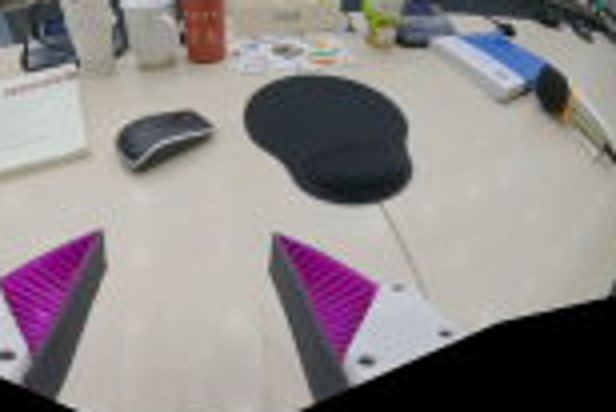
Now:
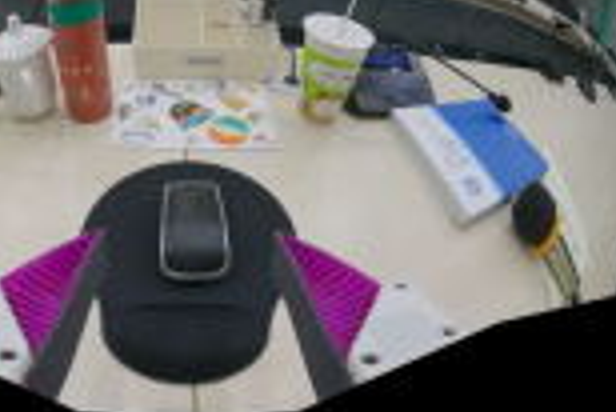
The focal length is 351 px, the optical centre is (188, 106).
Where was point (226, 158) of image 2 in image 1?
[328, 71]
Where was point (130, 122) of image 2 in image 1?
[245, 59]
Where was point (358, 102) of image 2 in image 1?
[404, 36]
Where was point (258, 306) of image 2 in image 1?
[394, 143]
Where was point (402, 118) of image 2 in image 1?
[438, 43]
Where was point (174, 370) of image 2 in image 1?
[361, 188]
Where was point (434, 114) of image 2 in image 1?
[459, 40]
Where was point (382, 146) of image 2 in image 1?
[429, 61]
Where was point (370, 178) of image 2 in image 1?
[429, 77]
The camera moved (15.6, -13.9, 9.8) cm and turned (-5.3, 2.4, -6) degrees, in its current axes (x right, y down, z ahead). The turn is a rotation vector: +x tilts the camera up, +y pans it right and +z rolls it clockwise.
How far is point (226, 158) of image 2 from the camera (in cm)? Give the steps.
Match in image 1: (328, 71)
Lens distortion: too large to triangulate
Estimated depth ≈ 41.1 cm
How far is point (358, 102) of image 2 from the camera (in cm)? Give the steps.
Match in image 1: (404, 36)
Lens distortion: too large to triangulate
Estimated depth ≈ 47.1 cm
